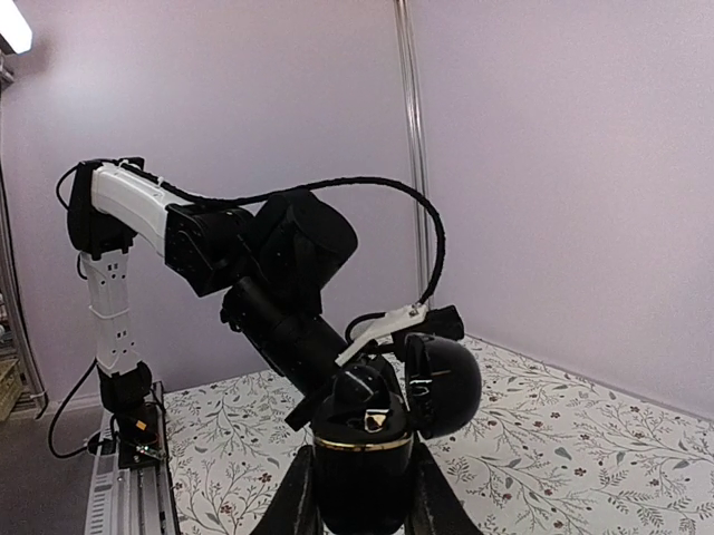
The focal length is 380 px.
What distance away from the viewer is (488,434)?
514 mm

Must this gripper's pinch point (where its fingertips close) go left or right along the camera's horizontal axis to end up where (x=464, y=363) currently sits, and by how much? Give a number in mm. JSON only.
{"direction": "right", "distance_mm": 20}

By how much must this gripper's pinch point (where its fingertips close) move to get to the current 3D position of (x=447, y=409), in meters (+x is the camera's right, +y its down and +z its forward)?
(0.016, -0.025, -0.026)

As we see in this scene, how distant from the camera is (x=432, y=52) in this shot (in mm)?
867

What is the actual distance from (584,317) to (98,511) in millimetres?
862

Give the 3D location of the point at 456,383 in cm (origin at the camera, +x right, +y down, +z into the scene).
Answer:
(1.9, 2.3, 6.9)

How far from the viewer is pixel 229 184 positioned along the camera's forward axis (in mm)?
780

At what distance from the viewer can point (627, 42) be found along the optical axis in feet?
1.464

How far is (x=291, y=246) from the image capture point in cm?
25.7

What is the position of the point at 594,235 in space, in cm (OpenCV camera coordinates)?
(42.6, -5.4, 59.7)

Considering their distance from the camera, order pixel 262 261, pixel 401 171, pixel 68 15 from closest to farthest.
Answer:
pixel 262 261 < pixel 68 15 < pixel 401 171

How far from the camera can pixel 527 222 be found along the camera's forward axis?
0.733 meters

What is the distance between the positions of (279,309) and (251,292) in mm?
25

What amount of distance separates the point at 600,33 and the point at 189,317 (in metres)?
0.991

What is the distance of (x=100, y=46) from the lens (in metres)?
0.585

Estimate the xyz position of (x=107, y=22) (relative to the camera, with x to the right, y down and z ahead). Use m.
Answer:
(-0.542, -0.525, 0.579)

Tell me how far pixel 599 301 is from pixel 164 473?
2.575ft

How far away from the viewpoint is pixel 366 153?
0.936m

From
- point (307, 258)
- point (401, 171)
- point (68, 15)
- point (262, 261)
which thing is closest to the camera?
point (307, 258)

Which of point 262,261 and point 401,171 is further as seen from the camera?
point 401,171

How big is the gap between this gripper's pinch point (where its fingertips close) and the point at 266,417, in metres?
0.588

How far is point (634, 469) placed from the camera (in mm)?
360

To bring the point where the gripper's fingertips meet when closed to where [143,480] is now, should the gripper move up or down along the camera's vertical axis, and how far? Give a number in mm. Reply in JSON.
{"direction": "down", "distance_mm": 262}

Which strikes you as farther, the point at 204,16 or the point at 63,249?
the point at 204,16

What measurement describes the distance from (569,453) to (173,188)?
0.595 meters

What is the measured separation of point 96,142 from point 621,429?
3.538 ft
